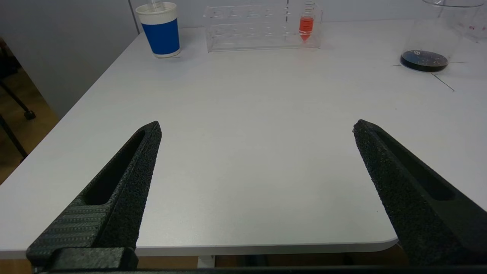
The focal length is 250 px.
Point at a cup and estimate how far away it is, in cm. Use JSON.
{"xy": [158, 20], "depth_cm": 46.7}
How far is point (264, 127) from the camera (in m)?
0.34
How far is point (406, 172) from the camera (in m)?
0.08
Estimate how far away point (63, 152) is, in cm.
32.0
